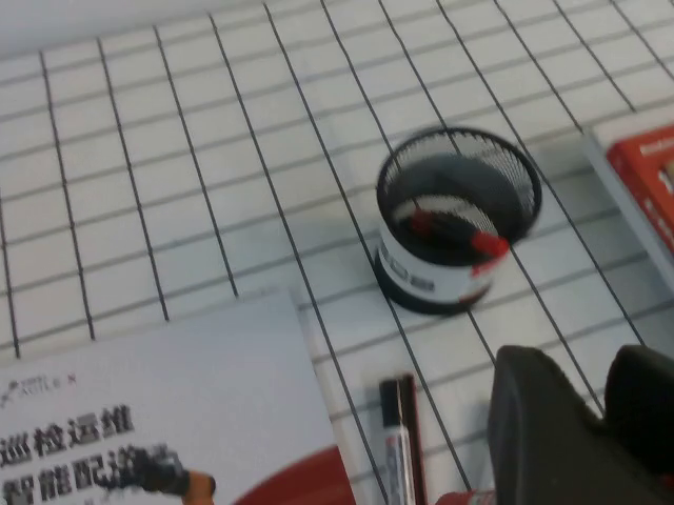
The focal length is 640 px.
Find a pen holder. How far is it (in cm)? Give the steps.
Pixel: (457, 188)
Edges: (455, 312), (460, 128)
Size in pixels = √((460 − 455)² + (312 − 128)²) = 184 px
Actual size ≈ 11.6 cm
Distance from the camera = focal length × actual size / size in pixels = 640 × 11.6 / 184 = 40.3 cm
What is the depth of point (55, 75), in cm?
53.2
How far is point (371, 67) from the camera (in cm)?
53.1
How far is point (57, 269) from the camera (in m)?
0.443
